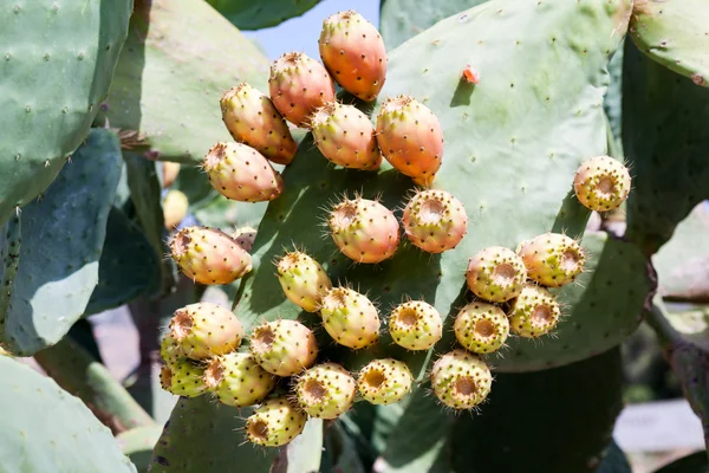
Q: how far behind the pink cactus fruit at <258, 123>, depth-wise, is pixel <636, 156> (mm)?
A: 438
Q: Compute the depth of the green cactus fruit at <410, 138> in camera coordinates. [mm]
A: 1069
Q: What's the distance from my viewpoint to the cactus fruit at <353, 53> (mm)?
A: 1099
